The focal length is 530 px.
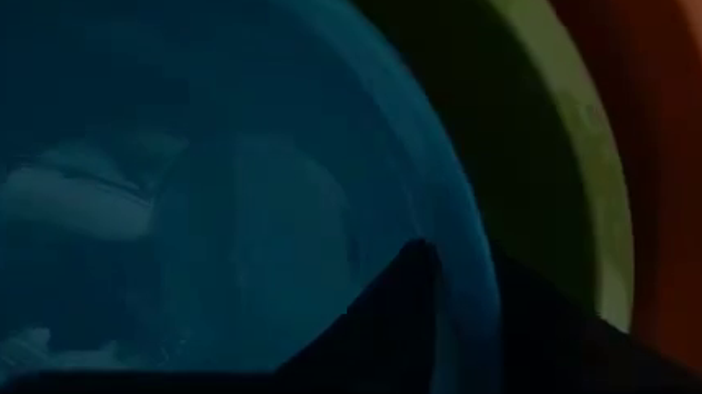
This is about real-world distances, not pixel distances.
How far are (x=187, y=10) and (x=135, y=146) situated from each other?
3.9 cm

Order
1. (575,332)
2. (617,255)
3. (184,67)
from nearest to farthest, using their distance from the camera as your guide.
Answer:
1. (575,332)
2. (617,255)
3. (184,67)

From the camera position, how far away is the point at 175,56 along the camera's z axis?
0.117 meters

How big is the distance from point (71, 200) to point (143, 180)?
18 millimetres

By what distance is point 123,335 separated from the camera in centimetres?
14.1

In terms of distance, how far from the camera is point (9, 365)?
14.3 cm

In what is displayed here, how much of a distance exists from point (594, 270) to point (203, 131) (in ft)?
0.294

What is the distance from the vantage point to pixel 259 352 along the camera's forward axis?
135 mm

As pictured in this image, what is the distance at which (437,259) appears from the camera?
9.0 centimetres

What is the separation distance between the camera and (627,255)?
0.092 m

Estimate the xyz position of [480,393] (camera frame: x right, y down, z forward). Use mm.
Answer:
(20, 30, 82)

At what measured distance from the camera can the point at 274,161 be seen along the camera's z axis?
124 mm

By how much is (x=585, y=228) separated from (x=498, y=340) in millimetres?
27

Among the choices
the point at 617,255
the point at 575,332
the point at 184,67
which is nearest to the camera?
the point at 575,332

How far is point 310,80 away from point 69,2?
5.1 centimetres

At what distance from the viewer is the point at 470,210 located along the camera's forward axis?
0.276 ft

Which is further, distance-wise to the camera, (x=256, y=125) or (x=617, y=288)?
(x=256, y=125)

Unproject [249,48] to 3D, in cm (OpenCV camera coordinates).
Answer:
(-2.0, -3.0, 10.9)

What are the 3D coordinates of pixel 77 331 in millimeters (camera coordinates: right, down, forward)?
(-68, 33, 141)

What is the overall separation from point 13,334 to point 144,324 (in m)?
0.032

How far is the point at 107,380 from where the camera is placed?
3.7cm
